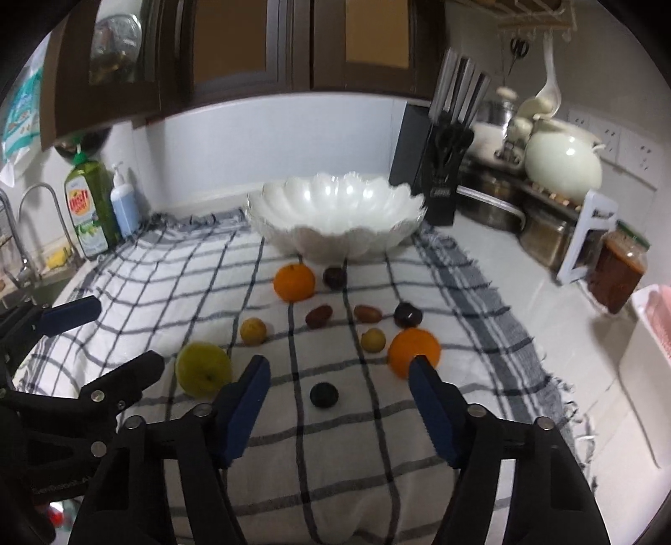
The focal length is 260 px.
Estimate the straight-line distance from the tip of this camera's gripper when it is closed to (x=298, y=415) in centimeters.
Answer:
8.8

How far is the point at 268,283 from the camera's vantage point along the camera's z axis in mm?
317

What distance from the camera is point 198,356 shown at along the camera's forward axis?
0.174 m

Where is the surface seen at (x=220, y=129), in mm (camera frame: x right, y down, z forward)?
(-249, -332, 422)

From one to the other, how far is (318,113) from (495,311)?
19.43 inches

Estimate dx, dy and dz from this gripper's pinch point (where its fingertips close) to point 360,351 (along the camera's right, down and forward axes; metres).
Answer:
(0.018, 0.021, 0.105)

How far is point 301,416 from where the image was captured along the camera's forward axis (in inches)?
7.13

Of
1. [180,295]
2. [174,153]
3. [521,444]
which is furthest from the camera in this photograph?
[174,153]

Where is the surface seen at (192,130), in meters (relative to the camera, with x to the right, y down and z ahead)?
(-0.310, -0.332, 0.404)

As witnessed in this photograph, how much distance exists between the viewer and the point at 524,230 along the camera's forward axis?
40.1 cm

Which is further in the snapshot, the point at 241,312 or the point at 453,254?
the point at 453,254

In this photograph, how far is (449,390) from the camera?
0.084m

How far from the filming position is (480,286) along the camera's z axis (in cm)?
31.1

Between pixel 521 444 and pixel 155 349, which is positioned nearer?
pixel 521 444

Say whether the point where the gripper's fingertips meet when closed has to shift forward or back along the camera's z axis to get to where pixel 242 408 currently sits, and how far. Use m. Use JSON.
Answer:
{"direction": "back", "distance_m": 0.052}

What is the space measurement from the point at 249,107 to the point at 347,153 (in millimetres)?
240

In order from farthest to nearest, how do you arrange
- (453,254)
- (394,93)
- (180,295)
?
1. (394,93)
2. (453,254)
3. (180,295)

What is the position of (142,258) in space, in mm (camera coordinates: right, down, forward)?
(-371, -57, 381)

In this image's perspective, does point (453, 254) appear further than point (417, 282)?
Yes

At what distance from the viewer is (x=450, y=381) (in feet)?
0.667

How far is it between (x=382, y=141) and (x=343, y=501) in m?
0.625

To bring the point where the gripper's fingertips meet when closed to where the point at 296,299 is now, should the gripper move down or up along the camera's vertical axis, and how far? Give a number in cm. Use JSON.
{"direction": "up", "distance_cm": 2.4}

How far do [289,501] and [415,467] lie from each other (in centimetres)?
9.0

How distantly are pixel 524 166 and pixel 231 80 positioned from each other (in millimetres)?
710

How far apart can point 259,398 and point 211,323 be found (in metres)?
0.198

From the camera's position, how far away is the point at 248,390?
0.084m

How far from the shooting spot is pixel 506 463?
133 mm
